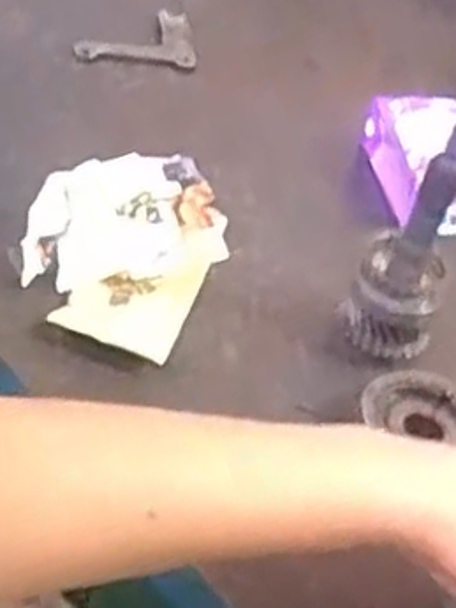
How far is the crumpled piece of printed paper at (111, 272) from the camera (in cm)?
64.8
